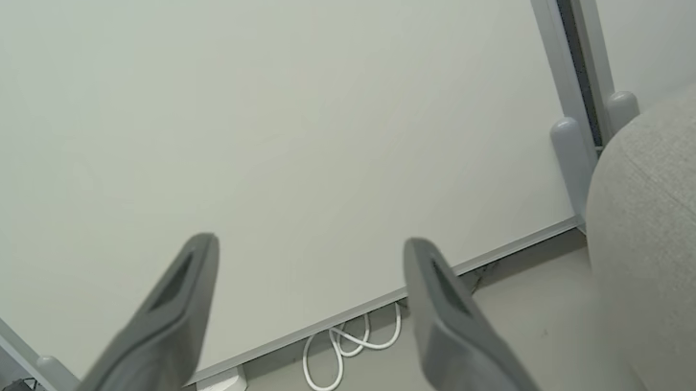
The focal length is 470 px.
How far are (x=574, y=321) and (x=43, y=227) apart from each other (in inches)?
31.59

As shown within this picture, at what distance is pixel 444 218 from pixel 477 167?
0.298 ft

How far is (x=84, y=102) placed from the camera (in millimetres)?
610

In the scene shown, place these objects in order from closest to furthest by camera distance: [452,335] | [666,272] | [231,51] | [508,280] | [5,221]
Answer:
[452,335], [666,272], [231,51], [5,221], [508,280]

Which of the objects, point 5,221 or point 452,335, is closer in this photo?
point 452,335

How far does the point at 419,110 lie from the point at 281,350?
0.54 metres

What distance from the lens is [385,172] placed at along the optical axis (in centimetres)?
68.7

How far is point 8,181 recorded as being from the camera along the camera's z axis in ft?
2.13

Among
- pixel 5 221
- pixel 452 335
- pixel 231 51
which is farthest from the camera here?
pixel 5 221

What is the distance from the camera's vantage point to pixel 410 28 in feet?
1.99

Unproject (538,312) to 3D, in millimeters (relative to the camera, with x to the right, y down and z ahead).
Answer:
(288, 179, 718)

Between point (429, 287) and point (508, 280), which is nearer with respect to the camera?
point (429, 287)

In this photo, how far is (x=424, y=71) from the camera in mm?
629

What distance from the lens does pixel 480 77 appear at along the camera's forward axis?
25.14 inches

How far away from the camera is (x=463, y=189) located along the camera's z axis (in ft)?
2.32

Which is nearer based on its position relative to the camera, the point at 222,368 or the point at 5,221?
the point at 5,221

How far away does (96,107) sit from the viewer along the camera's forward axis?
0.61 m

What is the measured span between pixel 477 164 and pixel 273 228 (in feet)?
1.03

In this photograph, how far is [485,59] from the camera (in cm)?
62.9

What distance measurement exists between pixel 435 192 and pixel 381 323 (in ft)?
0.93

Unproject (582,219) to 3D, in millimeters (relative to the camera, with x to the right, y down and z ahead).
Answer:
(360, 39, 743)

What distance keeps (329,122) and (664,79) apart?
45.7 cm

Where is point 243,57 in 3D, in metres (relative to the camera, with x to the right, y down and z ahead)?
(-0.135, -0.177, 0.603)
